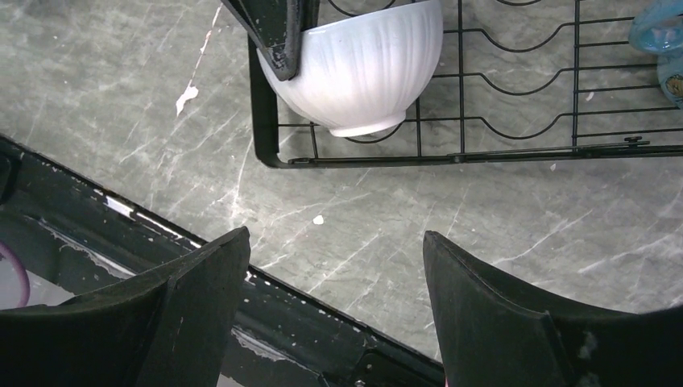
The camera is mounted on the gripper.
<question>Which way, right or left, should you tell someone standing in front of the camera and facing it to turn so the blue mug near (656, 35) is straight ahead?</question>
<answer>left</answer>
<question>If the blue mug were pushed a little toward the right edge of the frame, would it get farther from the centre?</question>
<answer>yes</answer>
